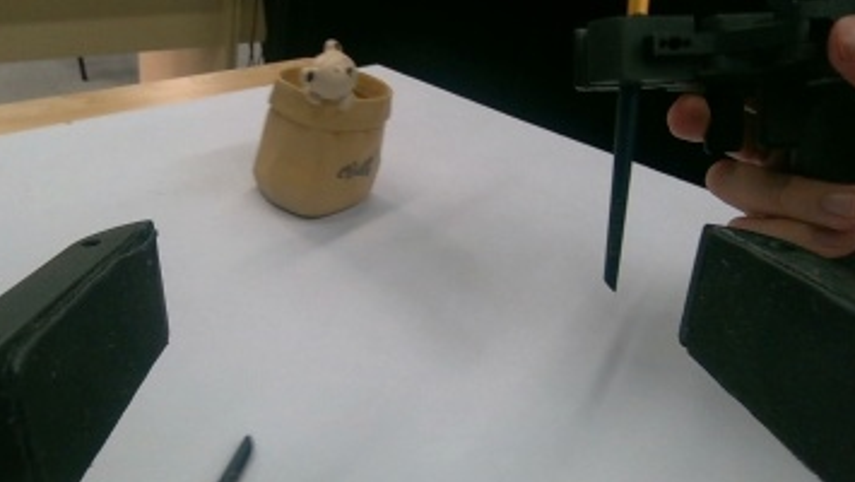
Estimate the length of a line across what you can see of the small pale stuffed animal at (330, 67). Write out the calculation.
Physical span ≈ 3.3 cm
Edge pixels: (325, 99), (334, 42)
Apparent span = sqrt((334 - 325)^2 + (99 - 42)^2) = 58 px
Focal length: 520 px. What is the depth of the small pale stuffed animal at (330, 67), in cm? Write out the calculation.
Distance = focal length * physical span / apparent span = 520 * 3.3 / 58 = 29.6 cm
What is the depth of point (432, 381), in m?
0.238
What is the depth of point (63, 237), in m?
0.275
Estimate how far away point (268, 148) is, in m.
0.326
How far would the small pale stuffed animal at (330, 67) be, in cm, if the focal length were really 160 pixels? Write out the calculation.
Distance = focal length * physical span / apparent span = 160 * 3.3 / 58 = 9.1 cm
